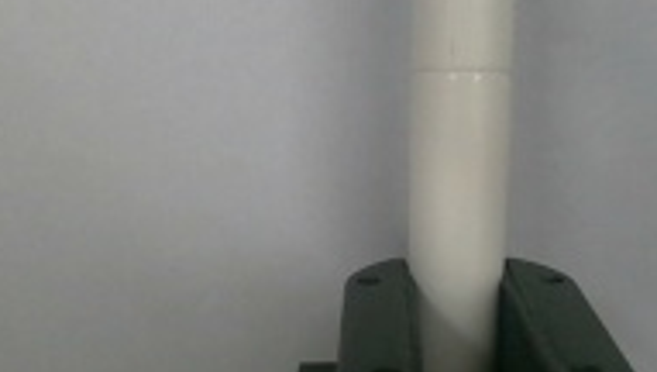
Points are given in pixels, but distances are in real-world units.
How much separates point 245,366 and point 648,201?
7.0 cm

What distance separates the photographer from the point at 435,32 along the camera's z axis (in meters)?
0.088

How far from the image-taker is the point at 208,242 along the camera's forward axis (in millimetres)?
117

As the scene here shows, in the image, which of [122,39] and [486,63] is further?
[122,39]

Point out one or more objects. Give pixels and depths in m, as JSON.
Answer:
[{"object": "white pen", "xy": [459, 122], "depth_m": 0.088}]

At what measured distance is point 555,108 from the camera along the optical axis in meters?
0.118

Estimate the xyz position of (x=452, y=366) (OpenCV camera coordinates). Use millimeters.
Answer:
(16, 23, 91)

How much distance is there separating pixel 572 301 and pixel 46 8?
86 mm

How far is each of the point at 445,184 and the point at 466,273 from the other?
0.011 meters

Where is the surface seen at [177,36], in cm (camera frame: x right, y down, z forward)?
(-2.2, -2.2, 11.7)

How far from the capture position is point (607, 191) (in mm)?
119

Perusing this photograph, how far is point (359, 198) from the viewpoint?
118 millimetres

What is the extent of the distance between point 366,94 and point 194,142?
0.090 ft

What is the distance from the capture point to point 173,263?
4.61 inches

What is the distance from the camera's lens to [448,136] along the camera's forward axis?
0.088m

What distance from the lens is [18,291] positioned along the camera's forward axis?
11.6cm
